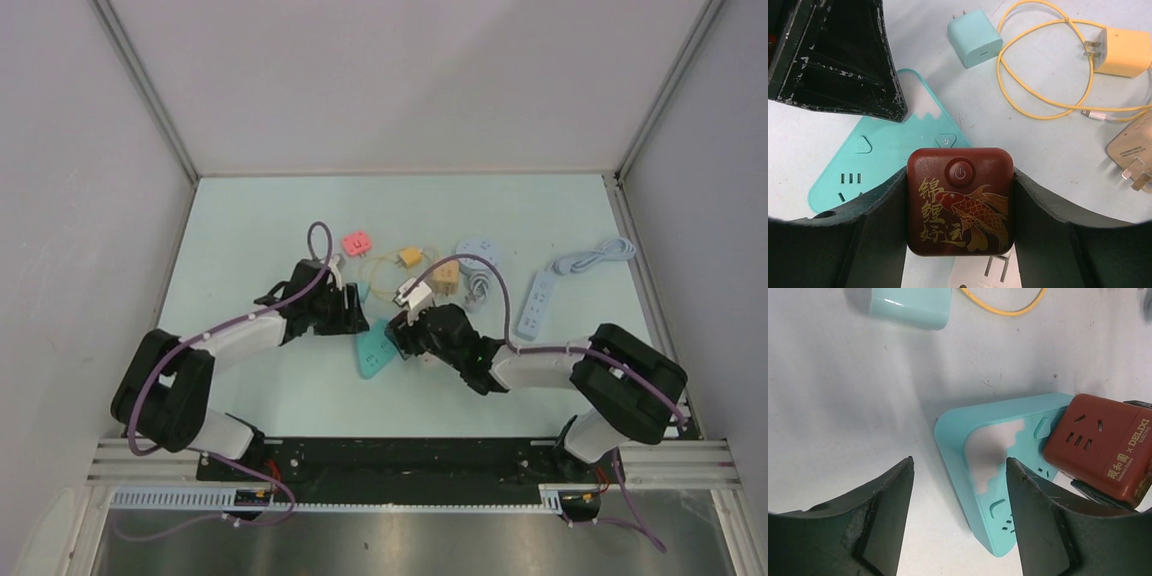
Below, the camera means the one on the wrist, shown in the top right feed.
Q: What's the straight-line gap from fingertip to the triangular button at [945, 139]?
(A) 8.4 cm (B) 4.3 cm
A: (B)
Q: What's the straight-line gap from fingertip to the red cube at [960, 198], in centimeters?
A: 2.4 cm
